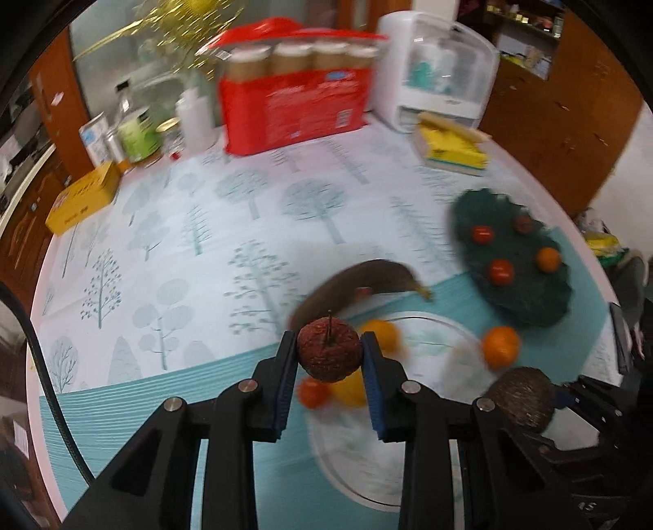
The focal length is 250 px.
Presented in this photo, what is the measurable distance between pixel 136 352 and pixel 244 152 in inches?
13.46

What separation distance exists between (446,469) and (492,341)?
0.21 meters

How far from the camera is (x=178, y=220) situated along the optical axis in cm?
30.0

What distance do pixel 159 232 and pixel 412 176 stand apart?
1.293 ft

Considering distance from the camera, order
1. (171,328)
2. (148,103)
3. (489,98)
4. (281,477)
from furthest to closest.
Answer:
(489,98), (148,103), (171,328), (281,477)

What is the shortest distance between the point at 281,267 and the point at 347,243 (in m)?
0.08

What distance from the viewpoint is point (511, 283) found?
26.6 cm

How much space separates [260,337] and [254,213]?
16.5cm

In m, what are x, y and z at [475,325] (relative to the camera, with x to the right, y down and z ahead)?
(0.168, 0.055, 0.241)

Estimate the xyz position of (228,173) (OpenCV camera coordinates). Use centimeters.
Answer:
(-15.4, -16.3, 35.5)

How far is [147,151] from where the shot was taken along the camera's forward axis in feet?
1.16

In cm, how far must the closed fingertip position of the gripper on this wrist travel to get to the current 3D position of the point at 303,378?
9.7

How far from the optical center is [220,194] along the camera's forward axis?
32.7 cm

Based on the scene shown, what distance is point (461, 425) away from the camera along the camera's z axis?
0.193 feet

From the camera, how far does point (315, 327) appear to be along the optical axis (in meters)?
0.10

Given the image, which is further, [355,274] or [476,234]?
[476,234]

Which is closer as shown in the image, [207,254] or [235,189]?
[207,254]

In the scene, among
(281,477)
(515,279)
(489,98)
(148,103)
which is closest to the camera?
(281,477)

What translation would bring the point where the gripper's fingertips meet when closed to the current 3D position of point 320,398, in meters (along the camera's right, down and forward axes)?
(-0.004, 0.061, 0.051)

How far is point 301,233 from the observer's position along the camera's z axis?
29.3 cm

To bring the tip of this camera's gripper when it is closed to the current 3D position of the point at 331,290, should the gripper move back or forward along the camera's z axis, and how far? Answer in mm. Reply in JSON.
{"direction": "forward", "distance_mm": 91}

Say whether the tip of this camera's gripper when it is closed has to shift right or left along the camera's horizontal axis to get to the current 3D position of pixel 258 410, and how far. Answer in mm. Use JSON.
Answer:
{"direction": "left", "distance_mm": 21}

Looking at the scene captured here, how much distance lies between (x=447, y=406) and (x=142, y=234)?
385 millimetres

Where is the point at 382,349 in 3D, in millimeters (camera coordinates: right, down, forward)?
(49, 62, 203)

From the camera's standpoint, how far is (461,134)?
1.171 ft

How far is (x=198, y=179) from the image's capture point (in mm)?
347

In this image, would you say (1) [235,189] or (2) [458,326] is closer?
(2) [458,326]
